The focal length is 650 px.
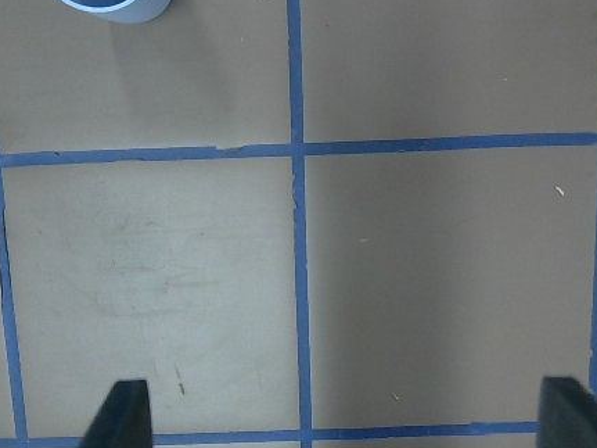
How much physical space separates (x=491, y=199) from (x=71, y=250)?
339 millimetres

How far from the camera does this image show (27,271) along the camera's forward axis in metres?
0.527

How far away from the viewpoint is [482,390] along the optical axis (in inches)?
21.22

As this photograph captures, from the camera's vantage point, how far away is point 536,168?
0.513 metres

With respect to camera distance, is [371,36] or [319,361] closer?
[371,36]

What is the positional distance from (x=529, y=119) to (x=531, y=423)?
25.2cm

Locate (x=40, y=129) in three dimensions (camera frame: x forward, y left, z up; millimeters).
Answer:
(511, 203, 74)

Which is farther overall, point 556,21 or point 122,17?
point 556,21

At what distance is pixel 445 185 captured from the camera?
20.27 inches

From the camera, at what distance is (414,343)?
53.4 centimetres

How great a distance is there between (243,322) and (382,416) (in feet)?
0.468

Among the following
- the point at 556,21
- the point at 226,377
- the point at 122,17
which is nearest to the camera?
the point at 122,17

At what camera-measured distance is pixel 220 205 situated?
1.702 feet

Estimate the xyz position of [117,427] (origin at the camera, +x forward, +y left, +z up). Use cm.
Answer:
(12.0, 3.4, -3.8)

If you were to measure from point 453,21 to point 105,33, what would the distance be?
0.874 ft

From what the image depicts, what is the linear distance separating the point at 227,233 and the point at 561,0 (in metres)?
0.313

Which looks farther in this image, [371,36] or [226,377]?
[226,377]

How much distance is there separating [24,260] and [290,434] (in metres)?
0.263

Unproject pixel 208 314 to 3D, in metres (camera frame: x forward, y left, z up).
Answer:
(0.531, 0.074, -0.074)

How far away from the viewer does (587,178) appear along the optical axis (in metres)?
0.513

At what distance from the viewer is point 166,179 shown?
51.6 centimetres

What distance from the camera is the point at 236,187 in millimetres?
516

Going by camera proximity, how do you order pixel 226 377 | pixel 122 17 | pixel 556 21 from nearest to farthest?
1. pixel 122 17
2. pixel 556 21
3. pixel 226 377
